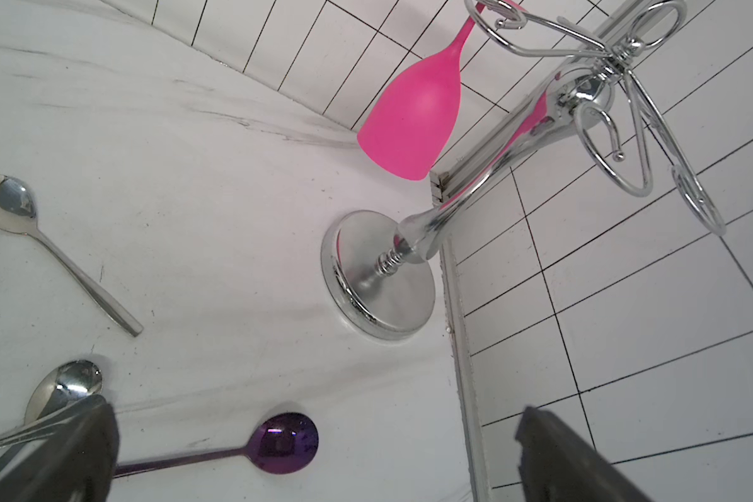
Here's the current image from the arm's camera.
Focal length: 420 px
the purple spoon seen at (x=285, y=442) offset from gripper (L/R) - 26 mm left
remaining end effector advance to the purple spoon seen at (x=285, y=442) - 148 mm
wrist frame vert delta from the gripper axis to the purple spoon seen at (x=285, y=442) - 218 mm down
